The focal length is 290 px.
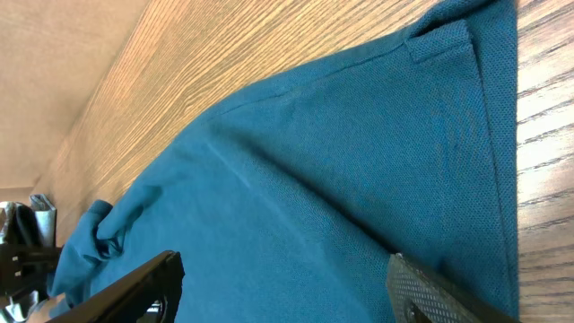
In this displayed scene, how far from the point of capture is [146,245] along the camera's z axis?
33.8cm

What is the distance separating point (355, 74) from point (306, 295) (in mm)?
137

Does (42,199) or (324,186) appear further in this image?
(42,199)

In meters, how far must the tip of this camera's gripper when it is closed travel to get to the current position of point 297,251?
0.099

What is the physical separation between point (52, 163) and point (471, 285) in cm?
86.8

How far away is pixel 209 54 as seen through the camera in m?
0.271

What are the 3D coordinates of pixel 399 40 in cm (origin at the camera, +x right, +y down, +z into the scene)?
(5.8, -6.0, 14.6)

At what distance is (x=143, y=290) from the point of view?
7.0 centimetres

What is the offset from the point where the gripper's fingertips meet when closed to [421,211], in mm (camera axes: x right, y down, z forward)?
(67, -10, 45)

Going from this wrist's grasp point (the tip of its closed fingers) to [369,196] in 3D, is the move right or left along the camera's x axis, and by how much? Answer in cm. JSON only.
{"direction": "right", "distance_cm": 4.6}

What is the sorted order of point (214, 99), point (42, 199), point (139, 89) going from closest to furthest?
1. point (214, 99)
2. point (139, 89)
3. point (42, 199)

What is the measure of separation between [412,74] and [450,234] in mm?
79

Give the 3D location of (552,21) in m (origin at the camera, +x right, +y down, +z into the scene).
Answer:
(0.106, -0.055, 0.114)

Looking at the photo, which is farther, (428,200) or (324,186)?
(324,186)

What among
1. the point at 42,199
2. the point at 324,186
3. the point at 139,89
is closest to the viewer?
the point at 324,186

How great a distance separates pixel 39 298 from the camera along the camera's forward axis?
610 millimetres

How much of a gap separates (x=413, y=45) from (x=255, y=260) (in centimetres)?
17.3

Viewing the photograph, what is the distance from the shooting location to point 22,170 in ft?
2.409

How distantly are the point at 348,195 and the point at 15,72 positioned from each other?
524mm

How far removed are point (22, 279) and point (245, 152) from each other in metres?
0.400

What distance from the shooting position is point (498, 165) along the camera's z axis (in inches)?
4.79

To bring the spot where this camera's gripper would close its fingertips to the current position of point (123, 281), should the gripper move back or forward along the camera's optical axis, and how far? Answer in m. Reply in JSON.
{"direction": "back", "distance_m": 0.025}

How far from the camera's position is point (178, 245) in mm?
291

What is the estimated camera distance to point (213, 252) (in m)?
0.252

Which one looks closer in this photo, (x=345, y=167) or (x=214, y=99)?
(x=345, y=167)

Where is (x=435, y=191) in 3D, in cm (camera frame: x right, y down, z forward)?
(7.1, 1.5, 13.7)

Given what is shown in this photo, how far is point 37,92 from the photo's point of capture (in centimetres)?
47.5
